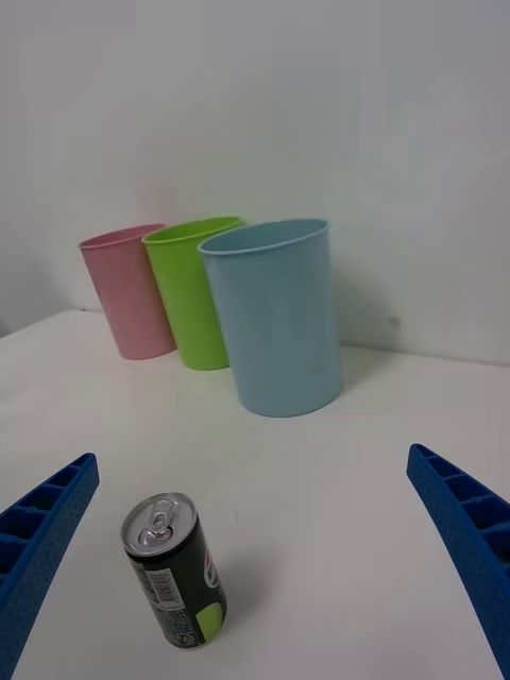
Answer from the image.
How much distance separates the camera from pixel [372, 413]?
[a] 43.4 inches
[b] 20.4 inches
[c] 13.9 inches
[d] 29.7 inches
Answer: b
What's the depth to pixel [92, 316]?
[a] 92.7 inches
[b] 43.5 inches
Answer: b
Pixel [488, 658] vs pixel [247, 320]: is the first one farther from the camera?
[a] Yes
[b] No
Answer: b
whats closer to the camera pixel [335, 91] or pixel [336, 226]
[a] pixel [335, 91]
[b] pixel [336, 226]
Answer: a
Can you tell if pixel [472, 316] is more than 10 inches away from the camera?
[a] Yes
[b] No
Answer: a
